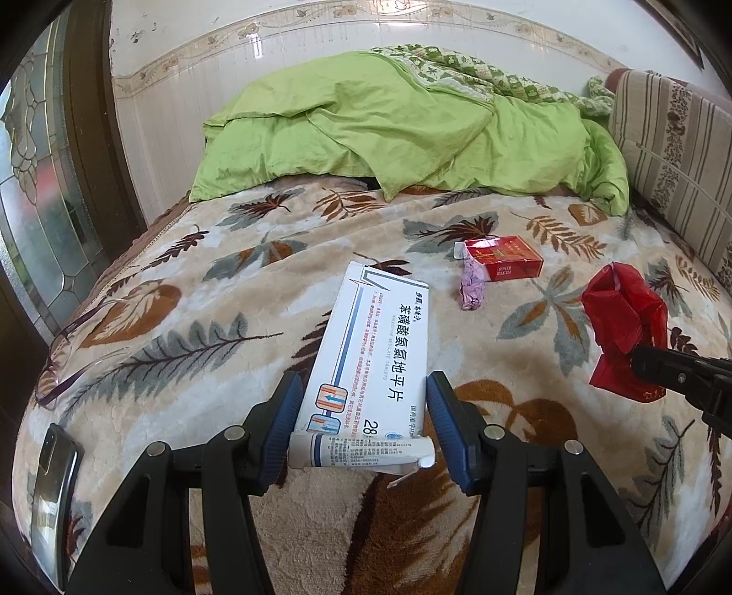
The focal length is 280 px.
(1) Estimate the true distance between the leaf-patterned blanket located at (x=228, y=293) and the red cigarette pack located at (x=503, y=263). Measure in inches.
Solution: 10.6 inches
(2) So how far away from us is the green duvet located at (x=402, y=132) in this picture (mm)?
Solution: 430 millimetres
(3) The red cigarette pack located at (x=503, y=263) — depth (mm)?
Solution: 256 millimetres
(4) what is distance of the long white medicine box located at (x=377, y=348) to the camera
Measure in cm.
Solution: 13.0 centimetres
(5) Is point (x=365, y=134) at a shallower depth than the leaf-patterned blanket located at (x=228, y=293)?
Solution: No
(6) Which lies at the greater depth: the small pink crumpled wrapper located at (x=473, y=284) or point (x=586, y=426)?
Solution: The small pink crumpled wrapper located at (x=473, y=284)
